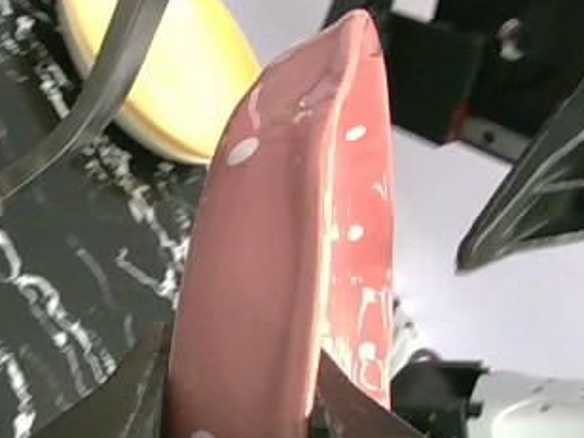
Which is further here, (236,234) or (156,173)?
(156,173)

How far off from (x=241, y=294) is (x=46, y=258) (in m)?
0.343

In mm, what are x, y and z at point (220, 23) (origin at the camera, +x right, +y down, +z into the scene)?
(-62, -168, 643)

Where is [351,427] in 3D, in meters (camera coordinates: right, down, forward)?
(0.007, 0.026, 0.092)

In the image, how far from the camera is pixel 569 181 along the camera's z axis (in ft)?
0.872

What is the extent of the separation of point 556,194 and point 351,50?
155mm

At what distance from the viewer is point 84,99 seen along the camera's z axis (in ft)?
0.921

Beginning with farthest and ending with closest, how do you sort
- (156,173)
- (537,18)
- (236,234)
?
(156,173)
(537,18)
(236,234)

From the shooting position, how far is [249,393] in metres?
0.102

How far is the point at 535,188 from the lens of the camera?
253 mm

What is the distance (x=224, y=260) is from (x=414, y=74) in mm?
235

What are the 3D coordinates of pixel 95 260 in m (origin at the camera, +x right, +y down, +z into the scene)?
(-0.123, 0.026, 0.457)

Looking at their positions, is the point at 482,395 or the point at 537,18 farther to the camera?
the point at 482,395

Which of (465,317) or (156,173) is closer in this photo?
(156,173)

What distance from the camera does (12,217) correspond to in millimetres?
416

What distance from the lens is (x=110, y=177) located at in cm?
50.1

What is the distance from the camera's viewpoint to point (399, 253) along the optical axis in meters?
0.786

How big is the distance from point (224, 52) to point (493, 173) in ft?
0.931

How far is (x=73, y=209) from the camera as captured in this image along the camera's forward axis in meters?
0.458

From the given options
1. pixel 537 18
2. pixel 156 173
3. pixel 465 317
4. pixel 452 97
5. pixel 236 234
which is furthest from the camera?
pixel 465 317

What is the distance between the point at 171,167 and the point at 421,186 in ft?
0.960

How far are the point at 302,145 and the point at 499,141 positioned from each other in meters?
0.222

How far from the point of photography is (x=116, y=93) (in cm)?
28.3
